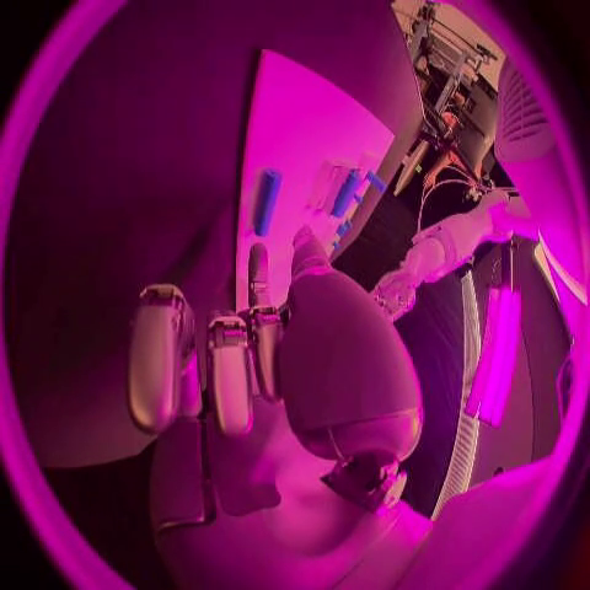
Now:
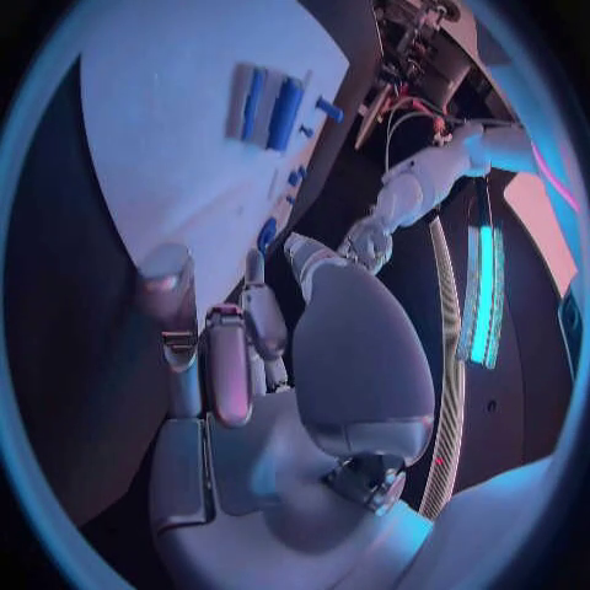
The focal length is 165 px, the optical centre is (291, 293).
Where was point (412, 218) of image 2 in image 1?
[435, 276]
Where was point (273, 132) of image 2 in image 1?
[337, 205]
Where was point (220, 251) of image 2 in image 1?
[281, 279]
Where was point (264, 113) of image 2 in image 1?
[333, 195]
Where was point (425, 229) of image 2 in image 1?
[457, 283]
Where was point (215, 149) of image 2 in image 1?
[299, 214]
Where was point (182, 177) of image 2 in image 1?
[278, 230]
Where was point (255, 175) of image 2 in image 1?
[316, 230]
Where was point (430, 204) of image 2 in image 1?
[452, 265]
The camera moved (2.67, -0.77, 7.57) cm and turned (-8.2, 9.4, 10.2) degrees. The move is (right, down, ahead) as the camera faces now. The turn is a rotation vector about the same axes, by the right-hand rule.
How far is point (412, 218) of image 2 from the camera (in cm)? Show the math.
Same point in image 1: (435, 276)
Lens distortion: too large to triangulate
Depth by eye ~ 29.2 cm
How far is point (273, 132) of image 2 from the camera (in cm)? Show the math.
Same point in image 1: (337, 205)
Lens distortion: too large to triangulate
Depth by eye ~ 13.6 cm
